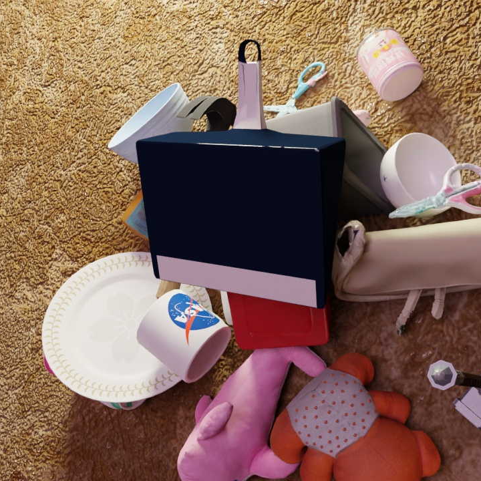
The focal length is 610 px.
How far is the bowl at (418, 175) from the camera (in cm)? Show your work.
Endpoints: (385, 196), (444, 145)
Real size: about 9.7 cm
Size in pixels = sqrt((444 - 385)^2 + (196 - 145)^2) = 78 px
Depth = focal length * real size / size in pixels = 610 * 9.7 / 78 = 75.9 cm
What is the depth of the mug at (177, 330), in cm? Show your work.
Endpoints: (149, 307), (216, 361)
Real size: about 11.8 cm
Size in pixels = sqrt((216 - 149)^2 + (361 - 307)^2) = 86 px
Depth = focal length * real size / size in pixels = 610 * 11.8 / 86 = 83.7 cm
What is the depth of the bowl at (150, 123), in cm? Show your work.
Endpoints: (108, 148), (189, 100)
Real size: about 14.9 cm
Size in pixels = sqrt((189 - 108)^2 + (148 - 100)^2) = 94 px
Depth = focal length * real size / size in pixels = 610 * 14.9 / 94 = 96.7 cm
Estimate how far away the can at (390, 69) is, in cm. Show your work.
Endpoints: (369, 34), (409, 95)
Real size: about 9.9 cm
Size in pixels = sqrt((409 - 369)^2 + (95 - 34)^2) = 73 px
Depth = focal length * real size / size in pixels = 610 * 9.9 / 73 = 82.7 cm
